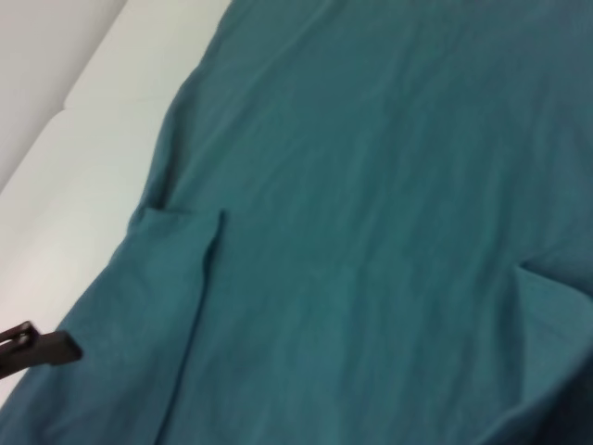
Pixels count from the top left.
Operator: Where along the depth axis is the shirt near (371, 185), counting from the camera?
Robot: The shirt near (371, 185) sits about 357 mm away.
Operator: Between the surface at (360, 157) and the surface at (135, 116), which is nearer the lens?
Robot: Going with the surface at (360, 157).
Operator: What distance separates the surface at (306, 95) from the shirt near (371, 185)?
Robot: Looks like 128 mm.
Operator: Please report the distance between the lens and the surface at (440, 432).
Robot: 253 mm, roughly.
